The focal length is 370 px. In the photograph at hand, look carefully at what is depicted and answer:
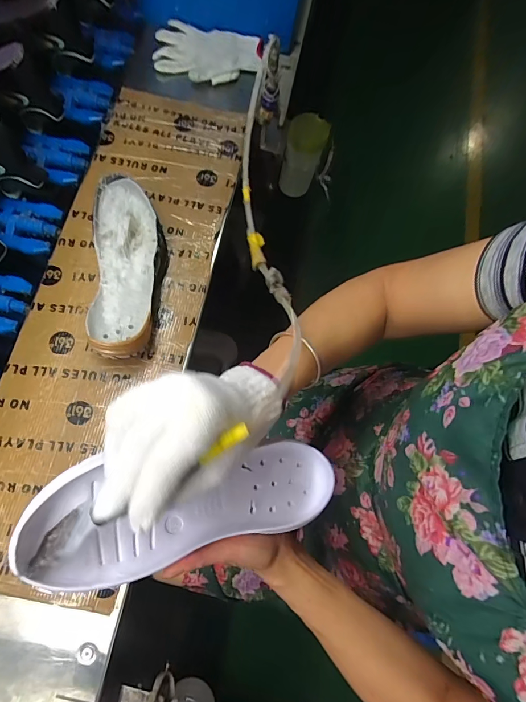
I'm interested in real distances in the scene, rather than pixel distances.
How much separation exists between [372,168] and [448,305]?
0.652 metres

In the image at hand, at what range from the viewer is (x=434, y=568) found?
245mm

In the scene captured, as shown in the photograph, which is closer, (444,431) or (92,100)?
(444,431)

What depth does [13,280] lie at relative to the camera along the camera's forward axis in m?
0.547

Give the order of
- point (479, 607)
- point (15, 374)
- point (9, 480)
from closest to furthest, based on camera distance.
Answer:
1. point (479, 607)
2. point (9, 480)
3. point (15, 374)

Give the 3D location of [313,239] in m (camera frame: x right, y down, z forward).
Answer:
(0.122, -0.282, 1.032)

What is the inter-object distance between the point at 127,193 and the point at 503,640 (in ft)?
1.969

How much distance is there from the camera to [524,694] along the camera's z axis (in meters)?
0.176

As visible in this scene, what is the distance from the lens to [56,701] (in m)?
0.332

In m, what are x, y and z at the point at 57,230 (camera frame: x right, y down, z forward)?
(-0.335, -0.191, 0.585)

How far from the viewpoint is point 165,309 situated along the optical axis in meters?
0.526

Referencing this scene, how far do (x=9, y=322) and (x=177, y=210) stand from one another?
305mm

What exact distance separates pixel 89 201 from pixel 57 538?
0.507 meters

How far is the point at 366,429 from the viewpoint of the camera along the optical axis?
460 mm

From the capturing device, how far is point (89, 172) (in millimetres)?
596

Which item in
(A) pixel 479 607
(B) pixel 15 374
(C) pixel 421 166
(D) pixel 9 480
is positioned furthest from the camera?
(C) pixel 421 166

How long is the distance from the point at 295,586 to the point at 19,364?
0.429 meters

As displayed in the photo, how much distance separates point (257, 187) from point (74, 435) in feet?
2.104

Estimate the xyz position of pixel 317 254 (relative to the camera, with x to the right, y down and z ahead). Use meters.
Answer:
(0.139, -0.255, 1.083)

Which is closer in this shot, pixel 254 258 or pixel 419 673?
pixel 419 673

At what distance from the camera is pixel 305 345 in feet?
1.133

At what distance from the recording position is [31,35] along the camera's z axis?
2.114ft

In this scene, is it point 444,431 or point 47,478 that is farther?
point 47,478
